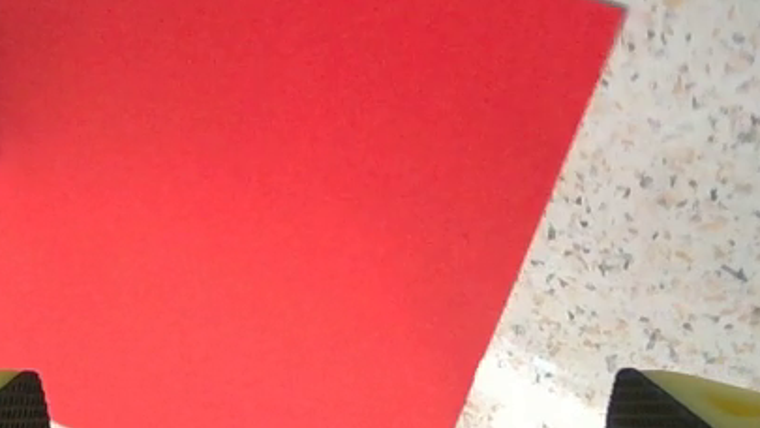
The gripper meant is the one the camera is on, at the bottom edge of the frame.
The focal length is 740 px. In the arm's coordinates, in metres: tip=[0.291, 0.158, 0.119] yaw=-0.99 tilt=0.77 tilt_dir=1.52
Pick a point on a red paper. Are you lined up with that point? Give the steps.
Red paper: pixel (278, 126)
Spot straight below the gripper: (606, 260)
Gap right in the picture: about -0.090 m
Gap up in the picture: about 0.033 m
Picture right, in the arm's axes = (cos(yaw), sin(yaw)) = (cos(-0.99), sin(-0.99)) = (0.549, -0.836)
Picture up, in the arm's axes = (-sin(yaw), cos(yaw)) = (0.836, 0.549)
Move = gap right * picture right + gap up * picture up = -0.090 * (0.549, -0.836) + 0.033 * (0.836, 0.549) = (-0.022, 0.093) m
Goal = tip + move = (0.291, 0.158) + (-0.022, 0.093) = (0.269, 0.251) m
Distance to move = sqrt((-0.022)^2 + 0.093^2) = 0.096 m
Lined up (within 0.02 m)? 0.096 >= 0.02, so no
